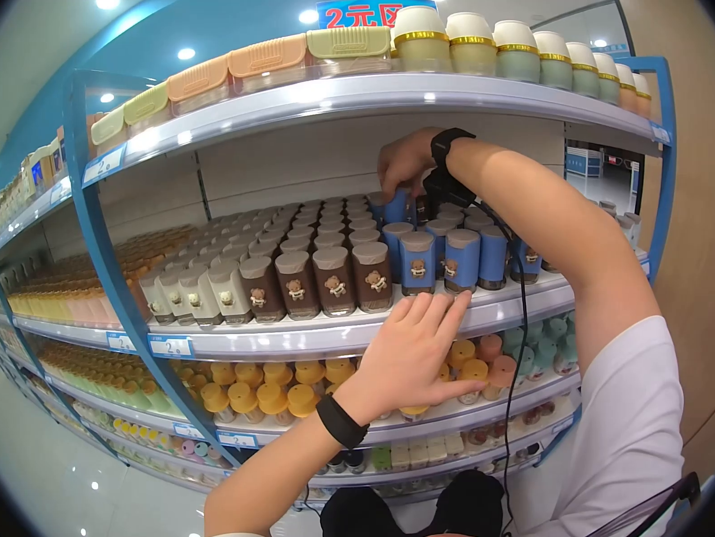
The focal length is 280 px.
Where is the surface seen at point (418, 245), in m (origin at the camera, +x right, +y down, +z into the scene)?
(0.075, -0.028, 0.334)

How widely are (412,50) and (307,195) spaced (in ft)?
1.47

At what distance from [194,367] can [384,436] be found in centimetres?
50.6

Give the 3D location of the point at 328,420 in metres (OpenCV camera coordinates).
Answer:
(-0.031, 0.162, 0.263)

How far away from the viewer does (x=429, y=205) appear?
23.99 inches

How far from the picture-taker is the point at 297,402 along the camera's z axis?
1.490 ft

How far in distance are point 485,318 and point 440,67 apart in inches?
12.17

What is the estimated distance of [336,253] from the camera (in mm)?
332

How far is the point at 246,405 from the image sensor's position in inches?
17.86

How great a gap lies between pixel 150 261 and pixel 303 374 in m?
0.38

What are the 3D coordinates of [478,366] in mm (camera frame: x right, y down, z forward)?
(220, 182, 451)

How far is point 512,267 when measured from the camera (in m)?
0.38

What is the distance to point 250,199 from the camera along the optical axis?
61.9 centimetres

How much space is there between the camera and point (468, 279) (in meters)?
0.35

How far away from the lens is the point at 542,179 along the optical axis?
19.4 centimetres

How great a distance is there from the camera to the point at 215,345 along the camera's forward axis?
34.4 centimetres

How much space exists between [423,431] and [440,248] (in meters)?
0.53
